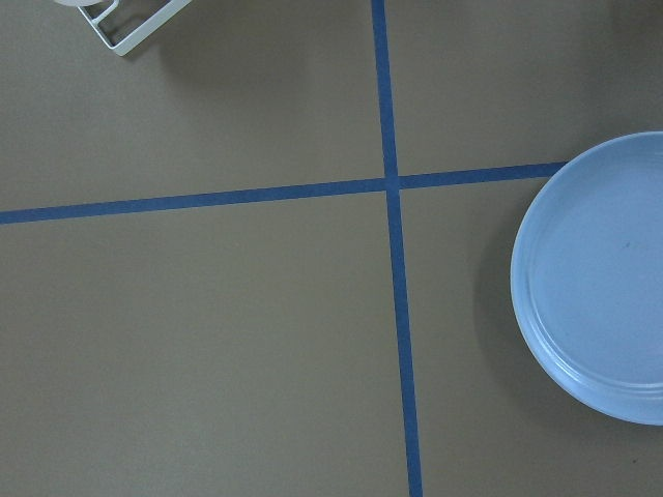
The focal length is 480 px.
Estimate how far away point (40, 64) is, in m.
0.38
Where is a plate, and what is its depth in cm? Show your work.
Pixel: (587, 249)
Endpoints: (586, 151), (586, 404)
Size in the image = 404 - 151 = 253 px
Physical size ~ 17.5 cm
Distance = focal length * physical size / size in the image = 480 * 17.5 / 253 = 33.2 cm
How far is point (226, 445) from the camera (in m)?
0.36
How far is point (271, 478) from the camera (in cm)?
35.6
